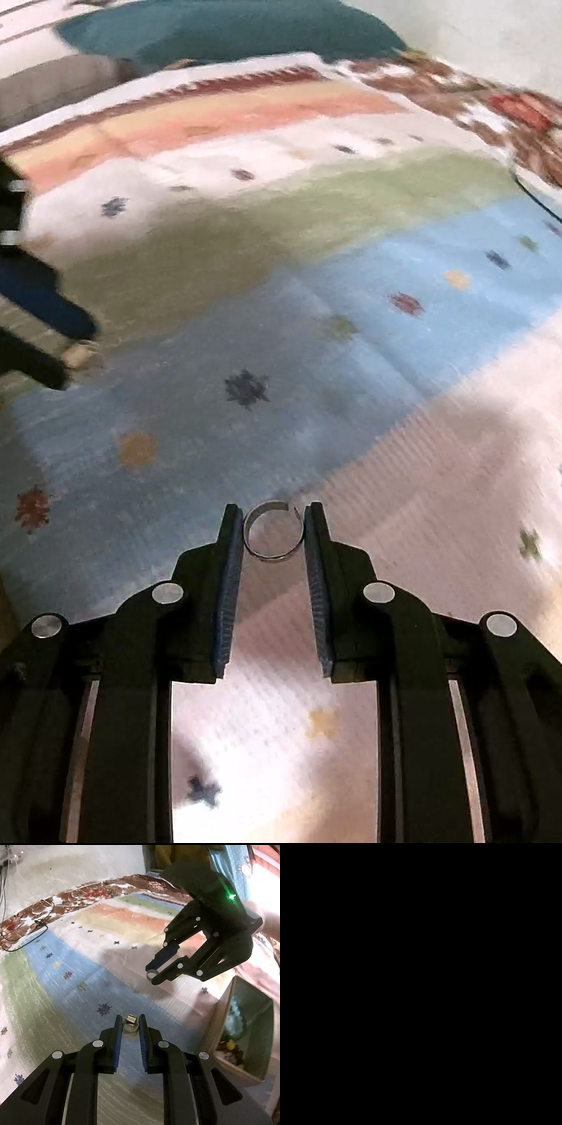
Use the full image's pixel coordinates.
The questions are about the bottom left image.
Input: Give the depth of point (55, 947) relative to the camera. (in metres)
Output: The camera is 0.302 m from point (55, 947).
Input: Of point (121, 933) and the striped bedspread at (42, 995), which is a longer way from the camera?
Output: Point (121, 933) is more distant.
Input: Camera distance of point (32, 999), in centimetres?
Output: 19.2 cm.
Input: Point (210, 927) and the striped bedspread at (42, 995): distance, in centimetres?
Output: About 29.5 cm, straight-line.
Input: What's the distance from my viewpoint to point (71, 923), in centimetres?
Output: Depth: 39.7 cm.
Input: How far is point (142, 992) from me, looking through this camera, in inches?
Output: The depth is 8.6 in.
